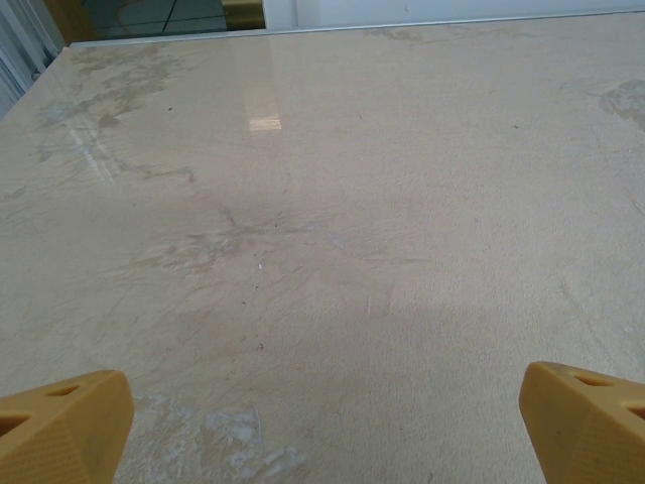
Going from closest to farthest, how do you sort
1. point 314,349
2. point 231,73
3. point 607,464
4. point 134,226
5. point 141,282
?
point 607,464
point 314,349
point 141,282
point 134,226
point 231,73

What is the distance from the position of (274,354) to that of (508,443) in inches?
3.84

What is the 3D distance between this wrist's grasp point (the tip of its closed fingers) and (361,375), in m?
0.077

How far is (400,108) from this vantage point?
286mm

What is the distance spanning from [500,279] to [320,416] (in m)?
0.106

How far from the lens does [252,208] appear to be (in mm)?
231

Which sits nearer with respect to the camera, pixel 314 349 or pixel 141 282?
pixel 314 349

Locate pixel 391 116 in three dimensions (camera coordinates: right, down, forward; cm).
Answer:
(5.2, -9.0, 28.1)

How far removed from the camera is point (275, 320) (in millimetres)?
184

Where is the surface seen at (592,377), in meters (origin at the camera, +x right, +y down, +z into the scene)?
(0.057, 0.028, 0.081)

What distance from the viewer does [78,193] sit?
0.818 ft

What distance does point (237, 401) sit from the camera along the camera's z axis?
161mm

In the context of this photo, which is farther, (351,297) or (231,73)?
(231,73)

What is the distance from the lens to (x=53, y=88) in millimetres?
339

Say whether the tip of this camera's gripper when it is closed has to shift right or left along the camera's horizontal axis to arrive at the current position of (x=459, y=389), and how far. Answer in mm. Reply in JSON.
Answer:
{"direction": "right", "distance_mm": 55}

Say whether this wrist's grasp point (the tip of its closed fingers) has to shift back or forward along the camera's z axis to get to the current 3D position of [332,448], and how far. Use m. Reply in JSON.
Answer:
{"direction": "forward", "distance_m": 0.055}

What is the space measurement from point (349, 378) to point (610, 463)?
0.106 metres

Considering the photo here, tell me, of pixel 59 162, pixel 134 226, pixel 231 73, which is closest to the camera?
pixel 134 226

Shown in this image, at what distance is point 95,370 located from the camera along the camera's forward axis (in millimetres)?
175

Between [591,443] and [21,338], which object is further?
[21,338]

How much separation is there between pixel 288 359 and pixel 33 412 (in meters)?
0.110

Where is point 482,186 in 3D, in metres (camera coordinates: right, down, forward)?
(0.096, -0.033, 0.231)

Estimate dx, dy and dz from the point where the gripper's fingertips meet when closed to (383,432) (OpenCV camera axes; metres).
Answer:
(0.023, 0.038, 0.058)

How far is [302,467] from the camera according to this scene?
0.475 ft

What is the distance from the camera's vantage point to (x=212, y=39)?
0.379 m

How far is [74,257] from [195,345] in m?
0.095

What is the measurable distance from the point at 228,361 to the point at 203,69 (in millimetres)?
273
